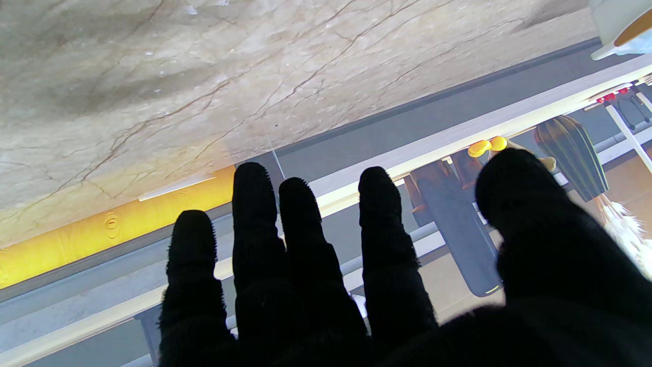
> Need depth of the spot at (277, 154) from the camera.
About 51.3 centimeters from the camera.
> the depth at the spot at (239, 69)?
Around 23.2 centimeters.
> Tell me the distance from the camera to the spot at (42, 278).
Looks like 41.9 centimeters.
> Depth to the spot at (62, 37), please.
Somewhere near 14.4 centimeters.
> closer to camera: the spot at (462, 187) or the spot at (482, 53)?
The spot at (482, 53) sits closer.
